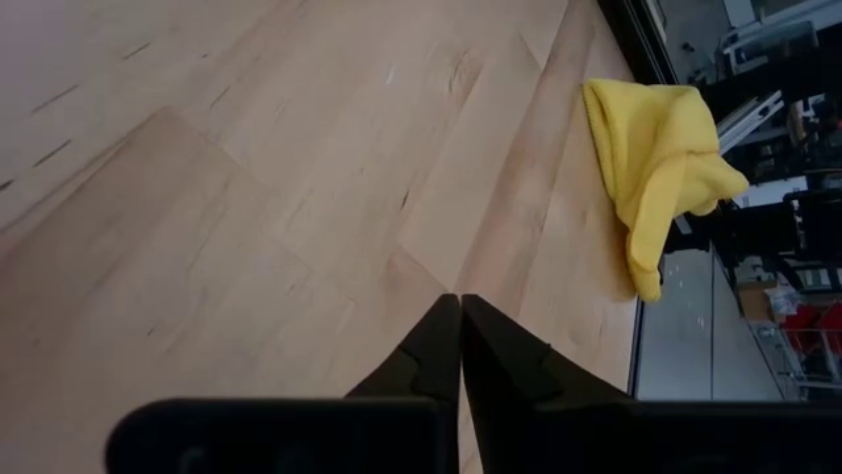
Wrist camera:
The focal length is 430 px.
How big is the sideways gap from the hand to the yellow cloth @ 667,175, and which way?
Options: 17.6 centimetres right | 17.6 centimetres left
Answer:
17.6 centimetres right
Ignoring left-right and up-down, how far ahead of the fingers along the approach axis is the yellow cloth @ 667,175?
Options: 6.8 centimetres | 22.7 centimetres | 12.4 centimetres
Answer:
22.7 centimetres
